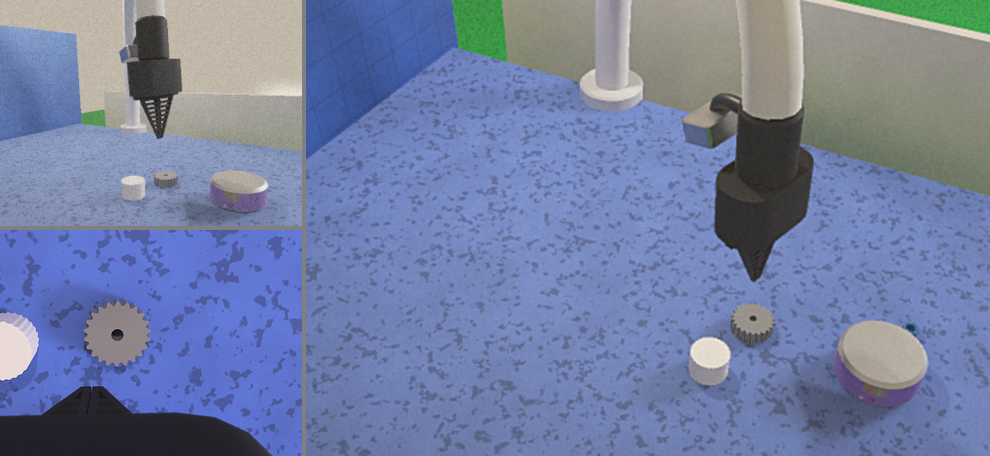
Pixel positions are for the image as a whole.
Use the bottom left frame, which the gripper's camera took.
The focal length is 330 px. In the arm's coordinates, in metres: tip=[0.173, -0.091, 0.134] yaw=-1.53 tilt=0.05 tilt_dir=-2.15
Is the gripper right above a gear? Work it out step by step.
Gear: at (120, 342)
Spot straight below the gripper: (93, 343)
Offset right in the picture ≈ 0.018 m
Offset up in the picture ≈ 0.000 m
Picture right, in the arm's axes = (cos(yaw), sin(yaw)) = (cos(-1.53), sin(-1.53)) = (0.041, -0.999)
Picture up, in the arm's axes = (-sin(yaw), cos(yaw)) = (0.999, 0.041)
Move = offset right · picture right + offset up · picture up = 0.018 · (0.041, -0.999) + 0.000 · (0.999, 0.041) = (0.001, -0.018) m
New position = tip + move = (0.173, -0.091) + (0.001, -0.018) = (0.174, -0.109) m
Distance to move = √(0.001² + (-0.018)²) = 0.018 m
Lined up (within 0.02 m)? 0.018 < 0.02, so yes
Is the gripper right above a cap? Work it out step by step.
Cap: at (3, 346)
Spot straight below the gripper: (93, 343)
Offset right in the picture ≈ -0.055 m
Offset up in the picture ≈ 0.003 m
Picture right, in the arm's axes = (cos(yaw), sin(yaw)) = (cos(-1.53), sin(-1.53)) = (0.041, -0.999)
Picture up, in the arm's axes = (-sin(yaw), cos(yaw)) = (0.999, 0.041)
Move = offset right · picture right + offset up · picture up = -0.055 · (0.041, -0.999) + 0.003 · (0.999, 0.041) = (0.001, 0.055) m
New position = tip + move = (0.173, -0.091) + (0.001, 0.055) = (0.174, -0.036) m
Distance to move = √(0.001² + 0.055²) = 0.055 m
Lined up (within 0.02 m)? 0.055 ≥ 0.02, so no
